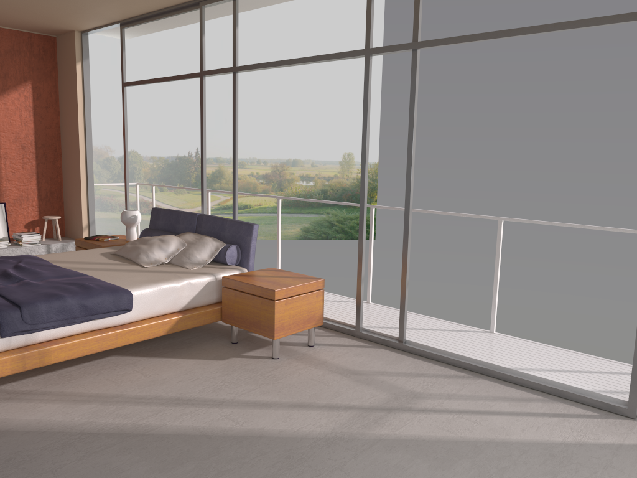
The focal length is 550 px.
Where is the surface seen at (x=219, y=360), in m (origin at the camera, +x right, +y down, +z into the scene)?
(-0.75, 0.92, 4.22)

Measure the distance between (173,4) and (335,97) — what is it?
19.4 metres

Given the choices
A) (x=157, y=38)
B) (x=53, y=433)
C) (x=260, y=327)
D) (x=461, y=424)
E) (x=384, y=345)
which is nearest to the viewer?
(x=53, y=433)

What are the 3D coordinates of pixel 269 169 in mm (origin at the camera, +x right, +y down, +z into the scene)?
(-2206, -3134, 24926)

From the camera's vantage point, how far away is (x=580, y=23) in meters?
3.38

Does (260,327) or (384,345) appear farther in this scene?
(384,345)

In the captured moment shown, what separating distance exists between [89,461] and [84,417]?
51 cm

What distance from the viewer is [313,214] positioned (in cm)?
2555

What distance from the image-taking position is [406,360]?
431 centimetres

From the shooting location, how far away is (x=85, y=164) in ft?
25.6

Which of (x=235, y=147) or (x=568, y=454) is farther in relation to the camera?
(x=235, y=147)

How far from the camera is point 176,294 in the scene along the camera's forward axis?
4308 mm

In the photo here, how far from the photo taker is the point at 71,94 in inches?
304

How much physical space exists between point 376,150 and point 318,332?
21.3 m

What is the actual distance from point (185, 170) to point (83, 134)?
667 inches

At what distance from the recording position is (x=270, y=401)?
3.53 m

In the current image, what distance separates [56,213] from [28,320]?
5.19 metres

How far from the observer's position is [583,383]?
3.75 m

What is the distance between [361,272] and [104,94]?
21.9m

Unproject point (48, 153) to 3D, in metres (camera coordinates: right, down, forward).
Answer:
(-3.90, -1.23, 7.96)

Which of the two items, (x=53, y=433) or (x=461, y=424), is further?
(x=461, y=424)

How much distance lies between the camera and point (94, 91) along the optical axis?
23.3 m

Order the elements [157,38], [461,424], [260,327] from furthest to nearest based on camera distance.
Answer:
[157,38]
[260,327]
[461,424]
